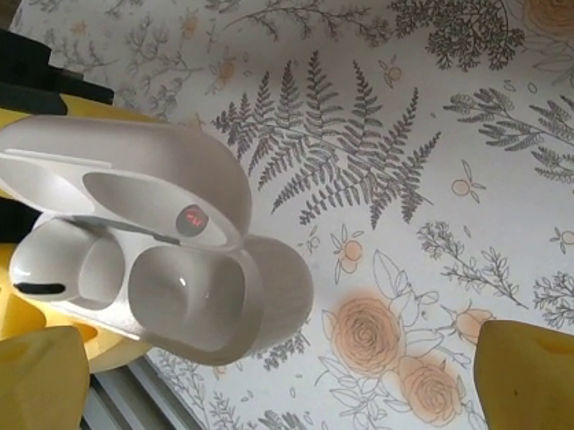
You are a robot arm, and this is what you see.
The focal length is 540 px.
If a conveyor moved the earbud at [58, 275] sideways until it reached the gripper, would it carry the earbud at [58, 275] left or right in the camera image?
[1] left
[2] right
[2] right

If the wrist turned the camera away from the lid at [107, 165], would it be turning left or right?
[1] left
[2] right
[2] right

